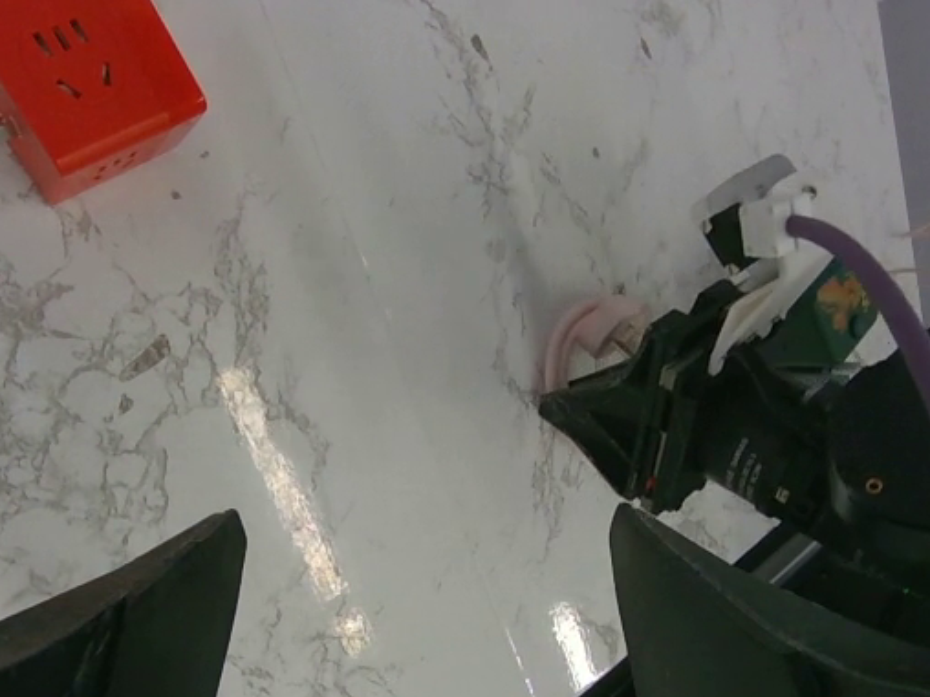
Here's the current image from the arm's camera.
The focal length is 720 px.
[request] The red plug at (77, 75) within 14 cm of the fingers' ends?
[reply] no
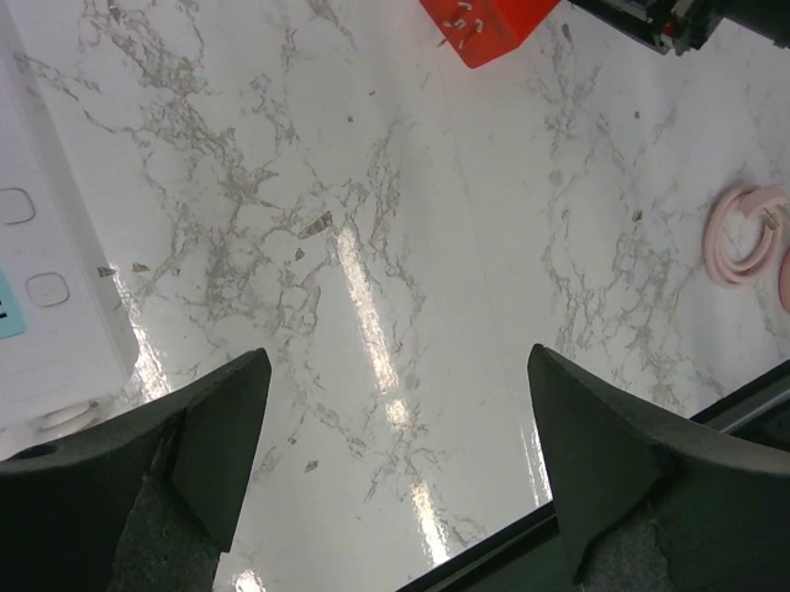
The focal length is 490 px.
[request] The red plug at (484, 30) within 13 cm of the fingers' ends?
[reply] no
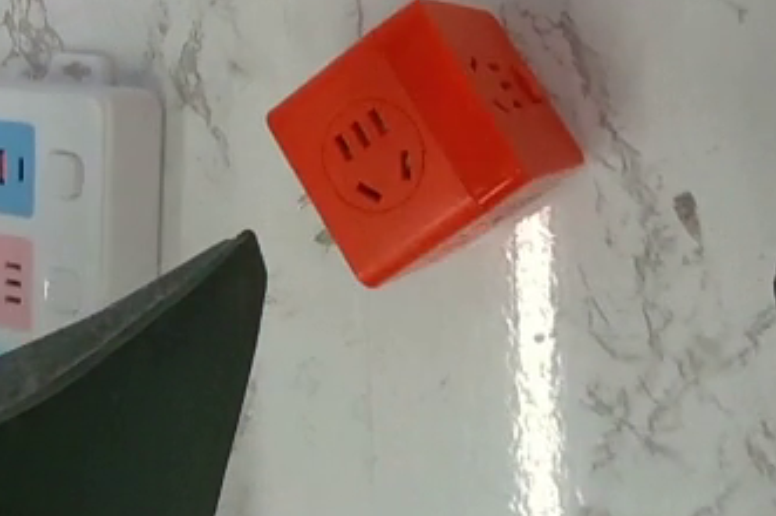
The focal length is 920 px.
[request] The white power strip at (55, 155) within 13 cm of the fingers' ends?
[reply] no
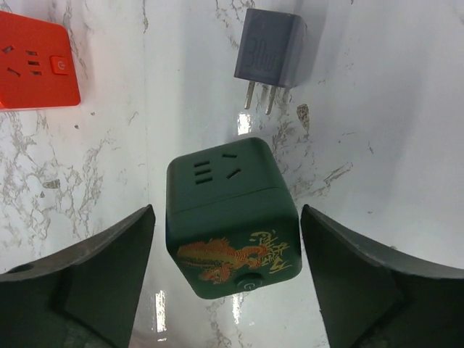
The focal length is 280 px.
[request] The dark green cube adapter at (233, 225) within 6 cm of the fingers' ends?
[reply] yes
